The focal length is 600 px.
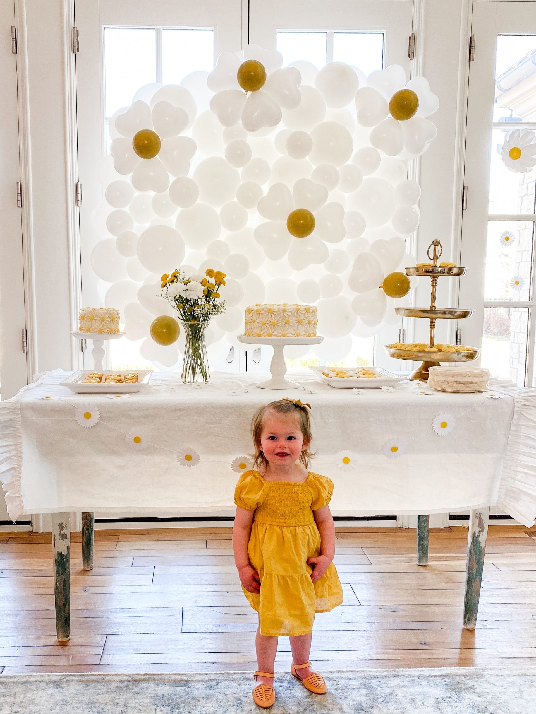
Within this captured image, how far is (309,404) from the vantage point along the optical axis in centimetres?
182

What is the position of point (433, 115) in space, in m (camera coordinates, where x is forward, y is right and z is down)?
(2.80, 0.77, -1.13)

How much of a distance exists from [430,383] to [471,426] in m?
0.23

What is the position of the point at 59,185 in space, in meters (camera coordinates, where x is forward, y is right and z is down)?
(2.71, -0.94, -0.77)

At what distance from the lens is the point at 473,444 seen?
1.97 meters

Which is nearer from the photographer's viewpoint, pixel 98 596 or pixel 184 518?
pixel 98 596

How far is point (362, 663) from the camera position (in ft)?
6.08

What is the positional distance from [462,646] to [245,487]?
0.98 metres

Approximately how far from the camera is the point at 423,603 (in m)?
2.22

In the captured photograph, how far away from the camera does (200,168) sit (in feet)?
7.78

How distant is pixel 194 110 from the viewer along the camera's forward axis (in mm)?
2379

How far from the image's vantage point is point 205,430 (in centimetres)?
189

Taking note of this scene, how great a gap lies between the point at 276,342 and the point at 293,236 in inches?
23.3

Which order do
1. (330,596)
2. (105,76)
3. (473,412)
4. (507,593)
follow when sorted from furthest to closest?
(105,76)
(507,593)
(473,412)
(330,596)

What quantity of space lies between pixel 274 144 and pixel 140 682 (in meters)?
1.96

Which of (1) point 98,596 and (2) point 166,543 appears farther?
(2) point 166,543

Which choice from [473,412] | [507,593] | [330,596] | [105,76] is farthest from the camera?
[105,76]

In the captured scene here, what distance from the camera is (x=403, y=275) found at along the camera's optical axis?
2.45m

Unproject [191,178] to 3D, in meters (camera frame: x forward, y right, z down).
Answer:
(2.45, -0.31, -0.73)

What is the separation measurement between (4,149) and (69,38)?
1.87 ft

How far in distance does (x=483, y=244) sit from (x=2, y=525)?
8.76ft

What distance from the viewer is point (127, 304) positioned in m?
2.47
